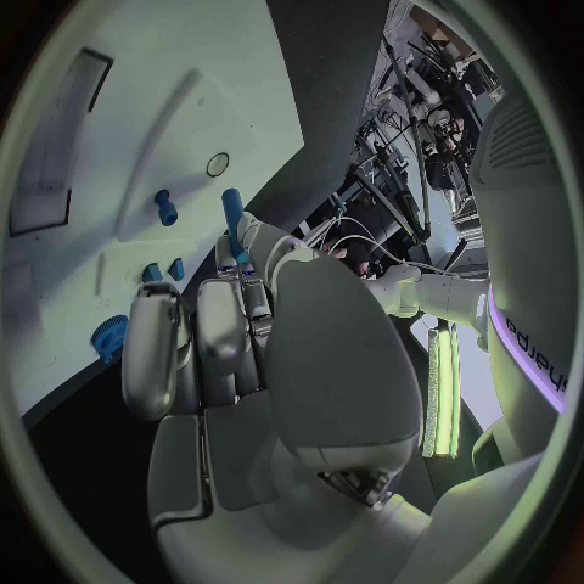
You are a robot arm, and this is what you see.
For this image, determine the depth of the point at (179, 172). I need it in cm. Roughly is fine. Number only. 9
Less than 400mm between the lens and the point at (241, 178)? yes
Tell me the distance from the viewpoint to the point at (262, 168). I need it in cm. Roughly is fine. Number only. 17
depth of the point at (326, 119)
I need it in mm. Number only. 168
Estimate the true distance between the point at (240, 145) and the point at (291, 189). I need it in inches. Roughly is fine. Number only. 8
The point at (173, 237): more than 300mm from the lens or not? no
